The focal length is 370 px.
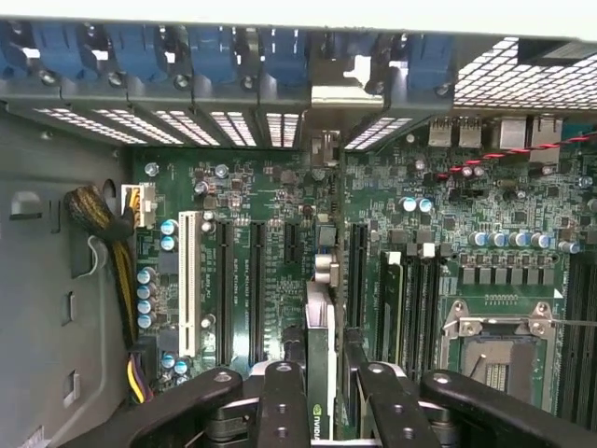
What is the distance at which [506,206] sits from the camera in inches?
9.06

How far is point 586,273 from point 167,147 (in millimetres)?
274

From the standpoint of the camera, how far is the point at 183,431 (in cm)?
8.7

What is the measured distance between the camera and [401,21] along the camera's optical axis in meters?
0.074

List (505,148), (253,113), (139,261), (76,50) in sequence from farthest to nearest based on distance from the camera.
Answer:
(139,261), (505,148), (253,113), (76,50)

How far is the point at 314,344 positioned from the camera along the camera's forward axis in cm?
13.7

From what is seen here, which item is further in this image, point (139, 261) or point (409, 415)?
point (139, 261)

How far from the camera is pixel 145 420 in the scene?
80 mm

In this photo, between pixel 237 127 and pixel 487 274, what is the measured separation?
0.175m

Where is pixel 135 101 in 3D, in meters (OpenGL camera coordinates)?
(-0.051, 0.040, -0.115)

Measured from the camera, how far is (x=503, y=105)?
0.185 metres

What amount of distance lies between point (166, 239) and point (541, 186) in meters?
0.235

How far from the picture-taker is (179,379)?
0.748ft

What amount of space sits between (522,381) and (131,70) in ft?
0.912

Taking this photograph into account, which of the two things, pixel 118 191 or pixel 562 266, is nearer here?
pixel 118 191

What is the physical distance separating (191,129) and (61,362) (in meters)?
0.119

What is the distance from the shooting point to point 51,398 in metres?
0.156

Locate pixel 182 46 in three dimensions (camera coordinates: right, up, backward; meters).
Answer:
(-0.034, 0.053, -0.106)

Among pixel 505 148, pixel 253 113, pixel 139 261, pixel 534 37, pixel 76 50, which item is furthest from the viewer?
pixel 139 261

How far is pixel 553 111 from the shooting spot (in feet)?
0.617

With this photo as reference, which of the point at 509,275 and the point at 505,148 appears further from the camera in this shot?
the point at 509,275

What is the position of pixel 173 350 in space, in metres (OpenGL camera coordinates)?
(-0.076, -0.074, -0.223)

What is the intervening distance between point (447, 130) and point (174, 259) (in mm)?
176
